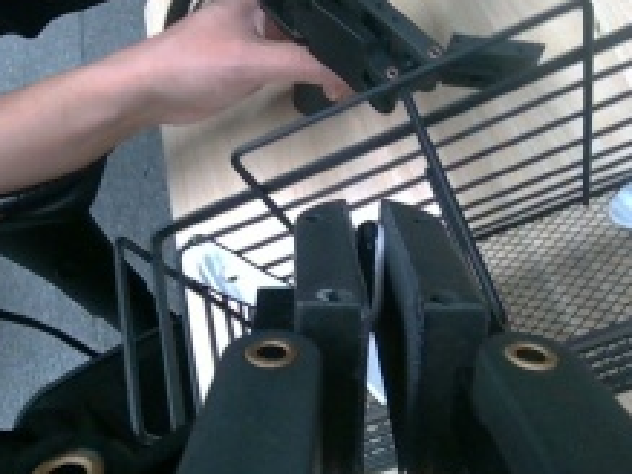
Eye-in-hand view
Locate the basket and estimate the distance from the camera (cm). (572,264), 29 centimetres
Quick one: the surface at (520,354) or the surface at (56,371), which is farther out from the camera? The surface at (56,371).
